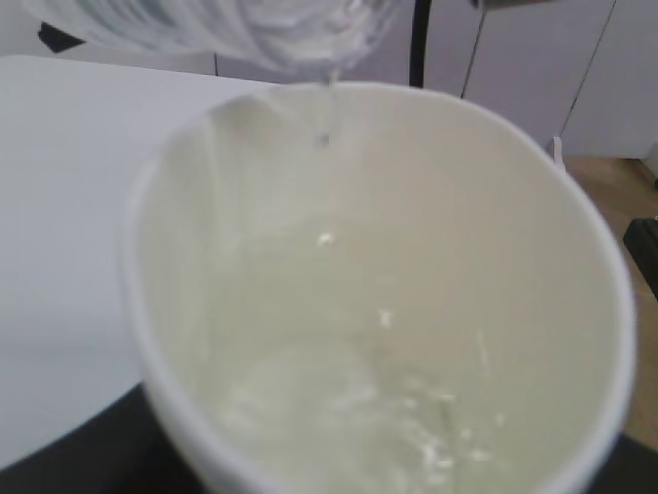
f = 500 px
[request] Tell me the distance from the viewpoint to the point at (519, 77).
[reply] 5.6 feet
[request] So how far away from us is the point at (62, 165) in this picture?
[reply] 1.6 feet
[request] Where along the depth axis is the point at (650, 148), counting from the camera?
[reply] 6.5 feet
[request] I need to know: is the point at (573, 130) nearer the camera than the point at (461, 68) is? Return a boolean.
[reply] False
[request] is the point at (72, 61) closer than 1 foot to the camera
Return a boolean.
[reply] False
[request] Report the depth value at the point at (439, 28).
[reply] 5.0 feet
